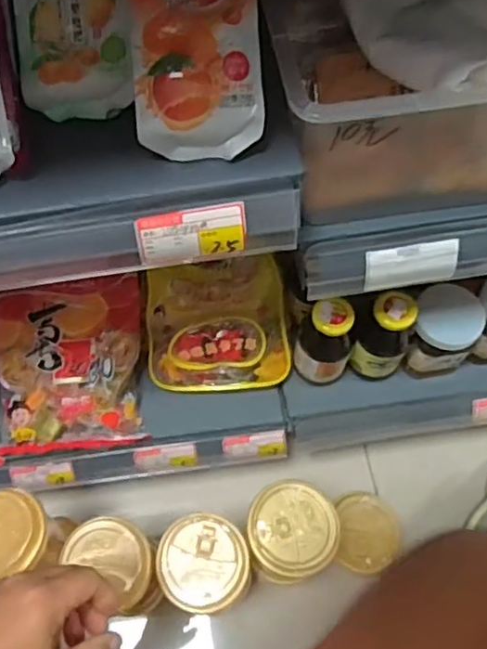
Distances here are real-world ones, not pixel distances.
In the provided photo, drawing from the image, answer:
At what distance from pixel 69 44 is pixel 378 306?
392mm

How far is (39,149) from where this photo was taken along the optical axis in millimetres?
425

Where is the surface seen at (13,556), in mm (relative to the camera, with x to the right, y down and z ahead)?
(-209, 209, 576)

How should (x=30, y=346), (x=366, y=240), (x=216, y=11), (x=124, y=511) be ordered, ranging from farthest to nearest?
(x=124, y=511) → (x=30, y=346) → (x=366, y=240) → (x=216, y=11)

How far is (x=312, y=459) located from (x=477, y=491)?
0.21 m

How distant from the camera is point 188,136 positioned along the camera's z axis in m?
0.40

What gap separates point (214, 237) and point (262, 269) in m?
0.29

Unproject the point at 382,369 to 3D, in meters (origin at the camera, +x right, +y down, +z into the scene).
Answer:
(0.155, 0.049, 0.738)

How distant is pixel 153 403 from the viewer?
778 mm

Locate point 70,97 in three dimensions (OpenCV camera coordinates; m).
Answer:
(-0.118, -0.154, 0.419)

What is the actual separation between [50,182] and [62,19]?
0.11 meters

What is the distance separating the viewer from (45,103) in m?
0.42

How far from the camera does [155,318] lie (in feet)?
2.36

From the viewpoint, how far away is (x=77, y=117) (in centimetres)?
42.8

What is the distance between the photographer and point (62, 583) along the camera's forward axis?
39.5cm

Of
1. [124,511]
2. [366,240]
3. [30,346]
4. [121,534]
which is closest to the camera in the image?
[366,240]

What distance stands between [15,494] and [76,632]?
195 millimetres

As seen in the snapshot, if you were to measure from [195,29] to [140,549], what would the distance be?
1.435ft

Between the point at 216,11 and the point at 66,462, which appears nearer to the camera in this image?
the point at 216,11

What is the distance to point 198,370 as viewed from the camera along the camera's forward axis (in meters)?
0.71

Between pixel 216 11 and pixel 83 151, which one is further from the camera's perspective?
pixel 83 151

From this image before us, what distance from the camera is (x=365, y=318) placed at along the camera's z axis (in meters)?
0.68
